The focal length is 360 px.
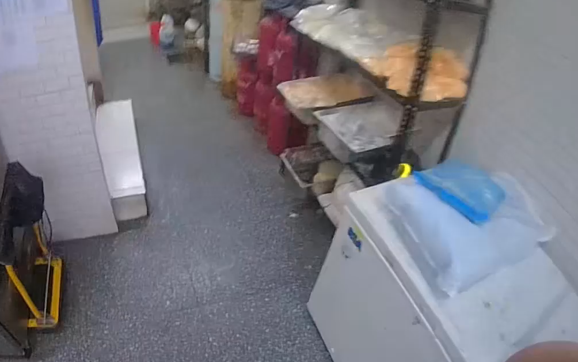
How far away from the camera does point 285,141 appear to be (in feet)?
8.310

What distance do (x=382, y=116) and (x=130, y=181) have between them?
1.560m

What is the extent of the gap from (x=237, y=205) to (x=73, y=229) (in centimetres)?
106.0

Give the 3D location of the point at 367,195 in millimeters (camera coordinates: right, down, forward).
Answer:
(272, 53, 1210)

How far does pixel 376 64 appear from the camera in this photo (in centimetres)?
147.5

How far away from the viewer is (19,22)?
974mm

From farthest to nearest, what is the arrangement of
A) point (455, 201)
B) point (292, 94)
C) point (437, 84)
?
point (292, 94) > point (437, 84) > point (455, 201)

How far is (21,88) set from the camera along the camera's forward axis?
109.7 cm

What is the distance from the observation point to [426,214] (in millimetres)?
1003

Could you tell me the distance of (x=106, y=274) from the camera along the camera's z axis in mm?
1677

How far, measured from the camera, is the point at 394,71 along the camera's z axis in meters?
1.406

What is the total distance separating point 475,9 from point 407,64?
0.410 m

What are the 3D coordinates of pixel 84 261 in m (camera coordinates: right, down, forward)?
(-1.094, 0.470, 1.680)

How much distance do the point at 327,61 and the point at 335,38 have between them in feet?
1.800

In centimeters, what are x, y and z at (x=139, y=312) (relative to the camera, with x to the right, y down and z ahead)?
(-70.6, 67.6, 157.0)

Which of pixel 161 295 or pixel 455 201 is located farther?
pixel 161 295

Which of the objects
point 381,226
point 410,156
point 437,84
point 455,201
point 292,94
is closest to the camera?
point 455,201

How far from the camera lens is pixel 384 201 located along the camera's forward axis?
1.145m

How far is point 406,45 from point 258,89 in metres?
1.380

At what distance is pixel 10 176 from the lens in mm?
1078

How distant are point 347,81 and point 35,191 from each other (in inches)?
77.38

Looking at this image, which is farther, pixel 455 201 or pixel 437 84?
pixel 437 84

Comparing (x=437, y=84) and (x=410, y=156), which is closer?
(x=437, y=84)
